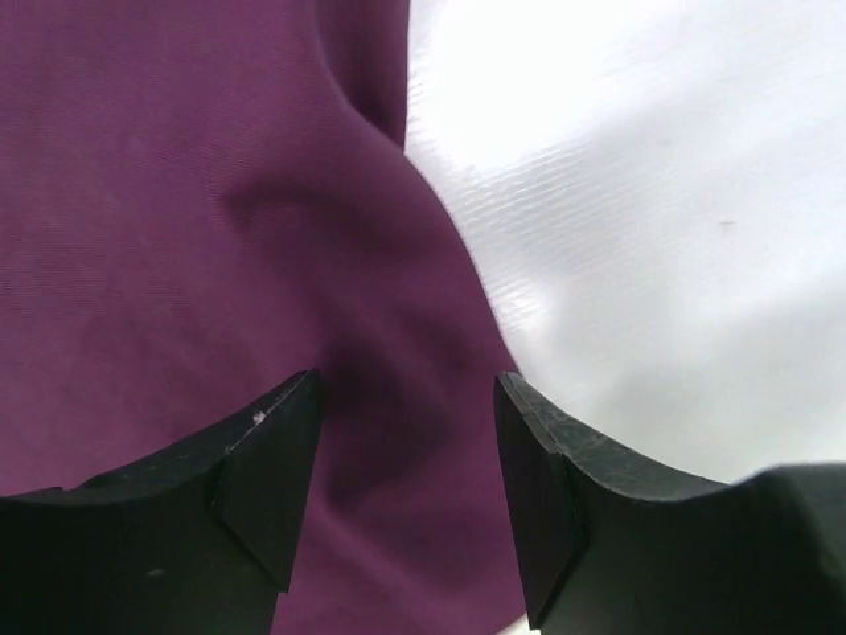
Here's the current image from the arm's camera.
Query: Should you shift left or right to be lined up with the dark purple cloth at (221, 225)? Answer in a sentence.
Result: With the gripper as reference, the dark purple cloth sits to the left.
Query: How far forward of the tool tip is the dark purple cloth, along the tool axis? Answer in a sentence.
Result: The forward offset of the dark purple cloth from the gripper's fingertips along the gripper's pointing direction is 3.7 centimeters.
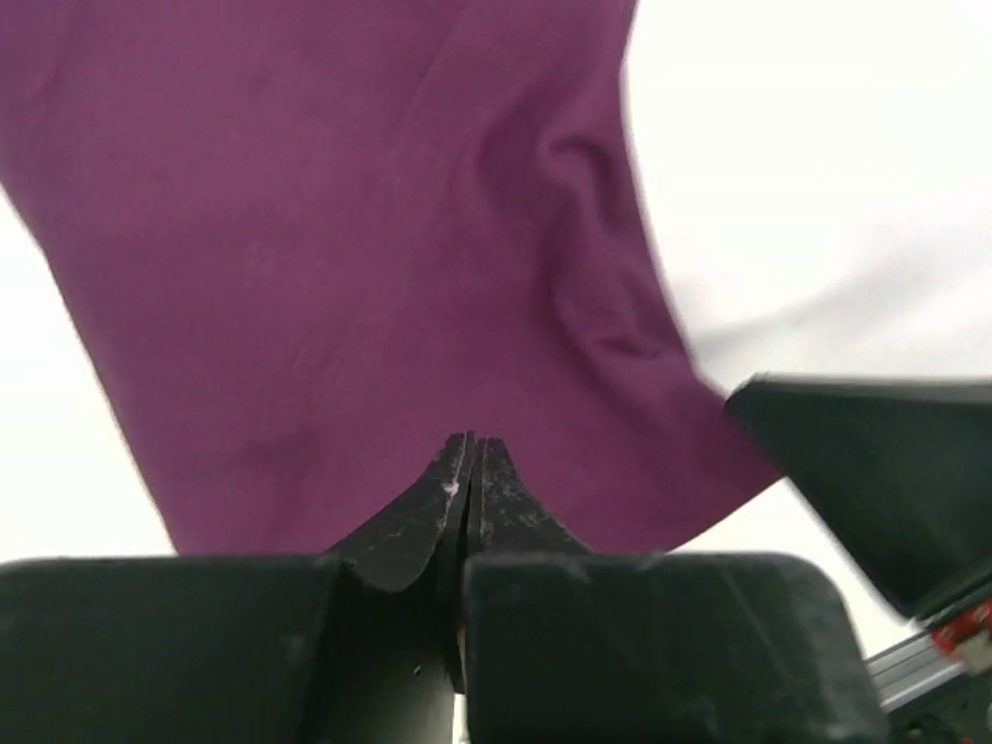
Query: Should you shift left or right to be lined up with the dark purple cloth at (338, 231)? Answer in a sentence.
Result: With the gripper as reference, the dark purple cloth sits to the left.
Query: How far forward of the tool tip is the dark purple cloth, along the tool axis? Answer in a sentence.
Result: The forward offset of the dark purple cloth from the gripper's fingertips along the gripper's pointing direction is 10.0 centimeters.
